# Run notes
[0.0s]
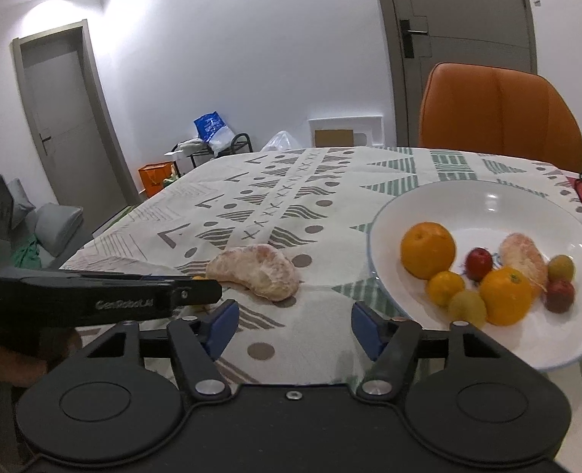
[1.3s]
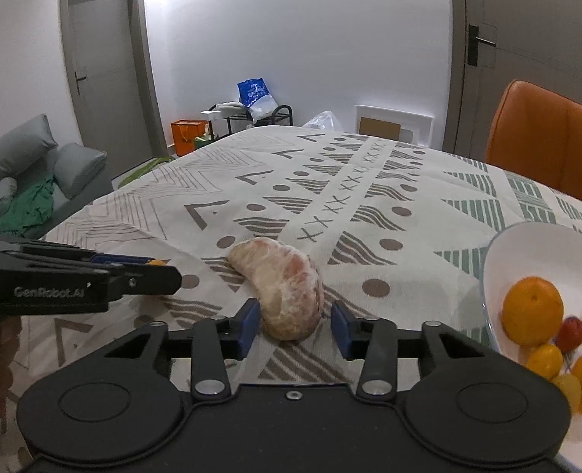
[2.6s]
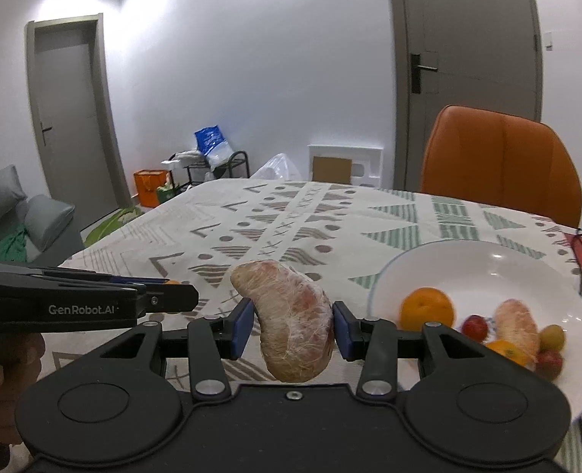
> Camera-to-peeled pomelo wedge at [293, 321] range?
119 millimeters
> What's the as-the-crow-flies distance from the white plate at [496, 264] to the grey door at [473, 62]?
1496 millimeters
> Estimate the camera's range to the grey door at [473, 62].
1071 millimeters
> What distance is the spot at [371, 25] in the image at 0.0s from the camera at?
1196 millimeters
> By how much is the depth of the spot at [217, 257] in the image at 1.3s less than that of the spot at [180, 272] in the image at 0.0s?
50 millimeters
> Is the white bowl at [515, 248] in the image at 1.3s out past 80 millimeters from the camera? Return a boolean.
true
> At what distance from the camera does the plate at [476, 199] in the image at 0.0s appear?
228 millimeters
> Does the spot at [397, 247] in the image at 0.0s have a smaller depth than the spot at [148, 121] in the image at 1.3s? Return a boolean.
true
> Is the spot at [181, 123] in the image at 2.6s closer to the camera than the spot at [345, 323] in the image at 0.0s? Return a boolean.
false
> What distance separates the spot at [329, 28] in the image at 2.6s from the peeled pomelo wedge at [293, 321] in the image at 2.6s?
1726 millimeters
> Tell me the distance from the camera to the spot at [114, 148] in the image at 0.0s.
2228 millimeters
